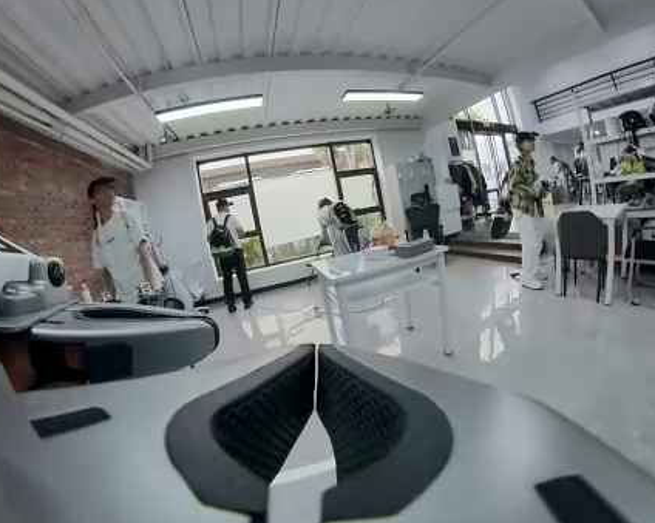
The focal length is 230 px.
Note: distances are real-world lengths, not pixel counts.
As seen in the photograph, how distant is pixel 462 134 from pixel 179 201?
19.962 feet

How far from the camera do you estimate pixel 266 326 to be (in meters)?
2.689

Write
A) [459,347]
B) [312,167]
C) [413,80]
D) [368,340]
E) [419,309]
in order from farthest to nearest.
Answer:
[312,167] > [413,80] > [419,309] > [368,340] > [459,347]

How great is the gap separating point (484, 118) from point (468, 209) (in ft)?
7.794

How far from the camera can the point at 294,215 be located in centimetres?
440.5

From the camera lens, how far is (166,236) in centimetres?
352.7

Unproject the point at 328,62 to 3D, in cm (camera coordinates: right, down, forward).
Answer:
(2.6, -215.0, 199.2)

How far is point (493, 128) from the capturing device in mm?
4429

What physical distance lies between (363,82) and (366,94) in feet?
1.771

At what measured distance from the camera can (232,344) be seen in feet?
7.663

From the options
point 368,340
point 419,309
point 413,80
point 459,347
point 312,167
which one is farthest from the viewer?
point 312,167

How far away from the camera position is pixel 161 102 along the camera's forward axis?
2079mm

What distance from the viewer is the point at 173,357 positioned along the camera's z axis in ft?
0.374

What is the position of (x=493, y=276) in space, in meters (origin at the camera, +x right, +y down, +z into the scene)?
(2.130, 0.241, 2.660)

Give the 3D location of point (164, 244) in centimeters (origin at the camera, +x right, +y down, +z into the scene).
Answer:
(-283.3, -23.9, 353.1)

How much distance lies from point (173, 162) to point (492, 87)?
557.6 cm

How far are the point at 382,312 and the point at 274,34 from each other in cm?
300.6

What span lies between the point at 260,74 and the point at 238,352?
2.818m

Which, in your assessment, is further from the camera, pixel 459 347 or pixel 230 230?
pixel 230 230

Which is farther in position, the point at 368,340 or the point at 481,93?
the point at 481,93

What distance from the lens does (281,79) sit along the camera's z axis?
7.626 feet

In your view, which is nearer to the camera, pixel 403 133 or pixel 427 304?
pixel 427 304

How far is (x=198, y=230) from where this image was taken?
12.183 ft
